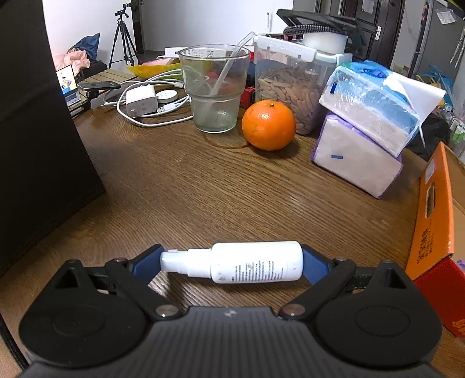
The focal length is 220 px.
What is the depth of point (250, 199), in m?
0.210
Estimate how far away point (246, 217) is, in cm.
19.7
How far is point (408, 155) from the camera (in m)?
0.283
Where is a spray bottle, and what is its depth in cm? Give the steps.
Location: (243, 266)
Opposite edges: (231, 242), (232, 284)
Size in pixels = sqrt((232 - 231)**2 + (284 - 242)**2) = 42 px
Real size ~ 2.7 cm
Depth = focal length * real size / size in pixels = 220 * 2.7 / 42 = 14.1 cm
